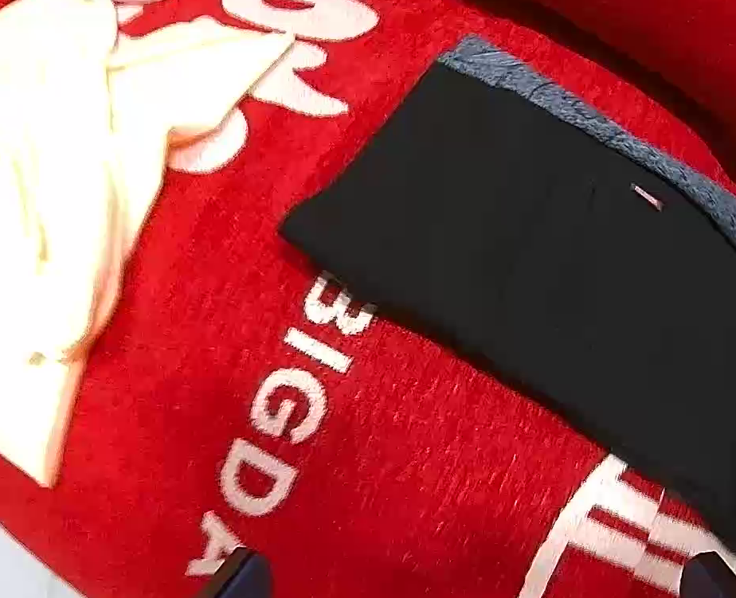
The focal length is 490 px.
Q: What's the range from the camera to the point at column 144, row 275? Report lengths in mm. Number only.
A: 247
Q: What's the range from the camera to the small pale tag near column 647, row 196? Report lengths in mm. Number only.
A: 246
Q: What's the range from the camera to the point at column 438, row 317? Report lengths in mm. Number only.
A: 209
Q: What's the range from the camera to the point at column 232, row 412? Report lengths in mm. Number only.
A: 223
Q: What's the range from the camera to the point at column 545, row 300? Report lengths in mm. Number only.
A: 214
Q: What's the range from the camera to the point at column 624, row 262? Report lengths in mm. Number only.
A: 230
